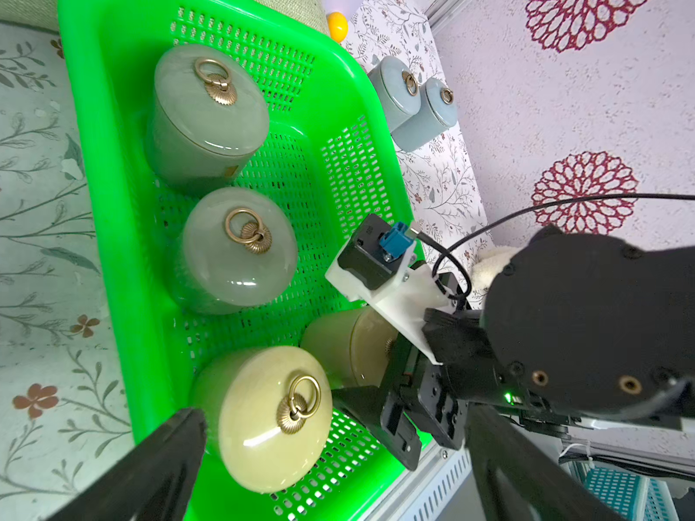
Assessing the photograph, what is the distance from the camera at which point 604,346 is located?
99 millimetres

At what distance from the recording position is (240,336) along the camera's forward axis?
262 mm

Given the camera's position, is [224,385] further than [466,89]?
No

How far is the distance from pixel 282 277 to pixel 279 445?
0.312 feet

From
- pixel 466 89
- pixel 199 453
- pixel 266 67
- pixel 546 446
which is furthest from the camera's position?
pixel 466 89

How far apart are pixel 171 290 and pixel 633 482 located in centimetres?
91.3

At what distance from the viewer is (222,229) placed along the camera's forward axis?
0.18 m

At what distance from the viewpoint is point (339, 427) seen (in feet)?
0.88

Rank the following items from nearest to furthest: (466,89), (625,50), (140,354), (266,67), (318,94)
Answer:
1. (140,354)
2. (266,67)
3. (318,94)
4. (625,50)
5. (466,89)

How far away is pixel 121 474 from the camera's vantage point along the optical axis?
6.5 cm

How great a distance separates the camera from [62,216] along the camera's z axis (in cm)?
20.4

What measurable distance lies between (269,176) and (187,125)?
0.13 metres

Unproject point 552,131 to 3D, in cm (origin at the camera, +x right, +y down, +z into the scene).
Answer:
(44.2, -26.0, 63.2)

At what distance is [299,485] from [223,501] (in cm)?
5.4

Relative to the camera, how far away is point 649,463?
1.981 feet

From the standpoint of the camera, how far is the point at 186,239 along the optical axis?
0.576 ft

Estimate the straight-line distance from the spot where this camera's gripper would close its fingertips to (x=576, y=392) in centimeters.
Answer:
7.9

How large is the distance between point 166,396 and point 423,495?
0.35 metres

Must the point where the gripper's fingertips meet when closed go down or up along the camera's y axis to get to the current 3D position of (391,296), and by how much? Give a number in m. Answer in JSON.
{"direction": "up", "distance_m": 0.030}

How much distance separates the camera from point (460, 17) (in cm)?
73.8

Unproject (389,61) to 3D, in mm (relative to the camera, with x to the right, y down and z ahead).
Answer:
(55, -245, 383)

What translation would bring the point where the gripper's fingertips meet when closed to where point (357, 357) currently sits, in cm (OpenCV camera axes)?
(0.9, 2.5, 14.3)

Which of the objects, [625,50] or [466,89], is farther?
[466,89]

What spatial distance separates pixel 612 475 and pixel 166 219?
94.8 cm

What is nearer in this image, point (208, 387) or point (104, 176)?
point (104, 176)

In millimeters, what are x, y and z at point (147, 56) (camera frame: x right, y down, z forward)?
(-153, -147, 219)

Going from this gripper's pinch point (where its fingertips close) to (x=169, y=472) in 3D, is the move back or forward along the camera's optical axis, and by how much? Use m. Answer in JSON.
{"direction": "back", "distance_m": 0.021}
